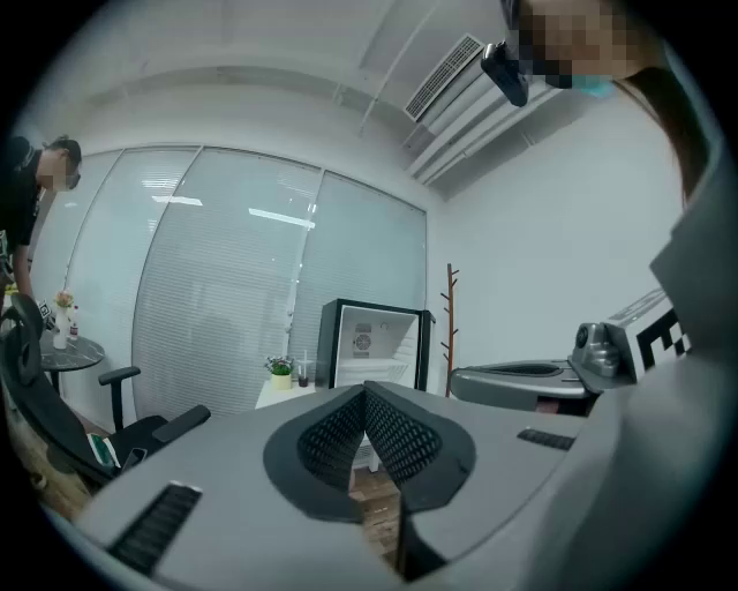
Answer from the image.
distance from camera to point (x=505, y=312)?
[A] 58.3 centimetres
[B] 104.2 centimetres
[B]
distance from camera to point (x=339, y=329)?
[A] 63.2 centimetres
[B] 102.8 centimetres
[A]
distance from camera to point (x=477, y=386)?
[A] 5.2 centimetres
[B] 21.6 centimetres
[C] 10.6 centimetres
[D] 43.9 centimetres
[C]
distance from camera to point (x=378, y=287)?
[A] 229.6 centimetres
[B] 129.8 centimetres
[B]
